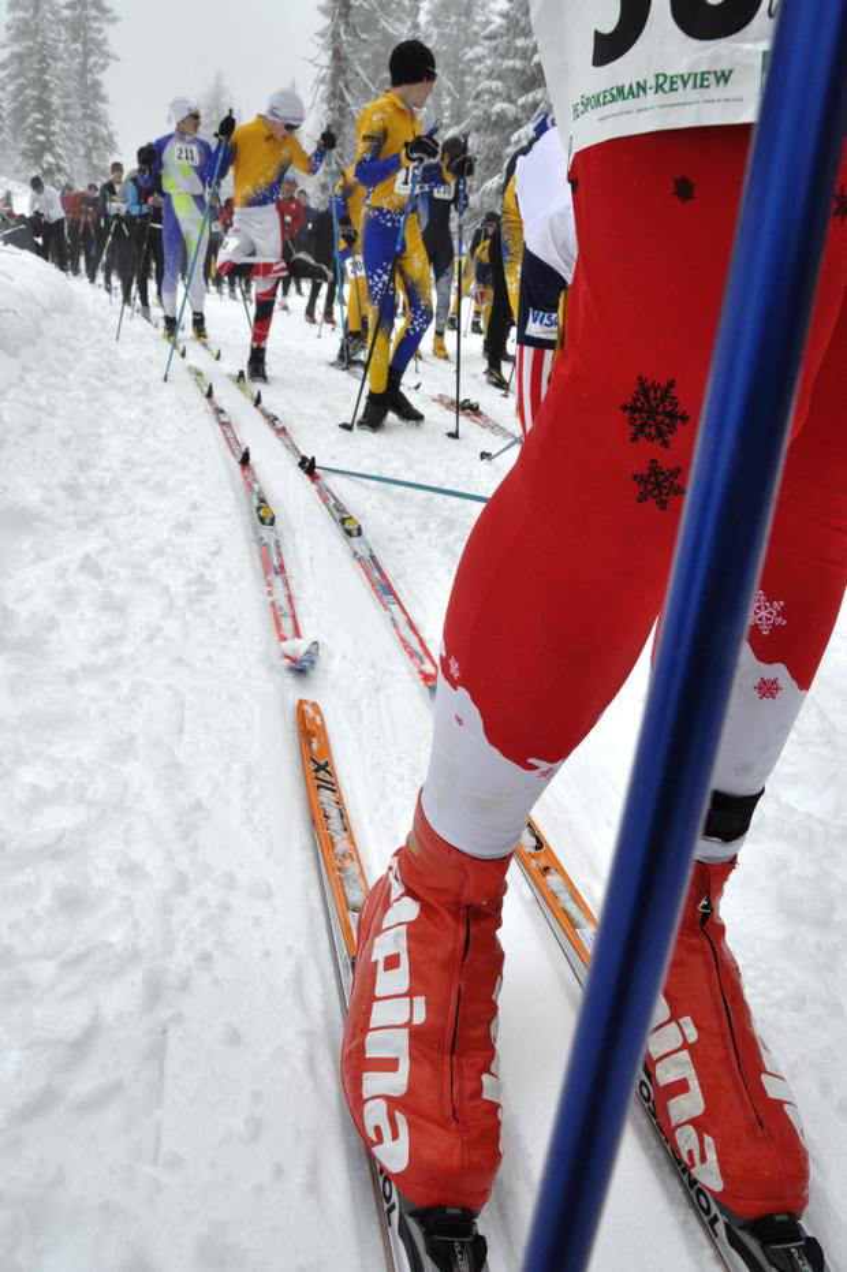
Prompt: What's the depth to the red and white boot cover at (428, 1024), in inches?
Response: I'd estimate 23.0 in.

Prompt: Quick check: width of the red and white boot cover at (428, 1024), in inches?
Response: That'd be about 3.8 in.

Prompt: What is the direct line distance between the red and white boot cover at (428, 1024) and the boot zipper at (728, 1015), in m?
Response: I get 0.214 m.

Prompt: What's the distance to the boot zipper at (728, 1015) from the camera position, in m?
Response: Around 0.616 m.

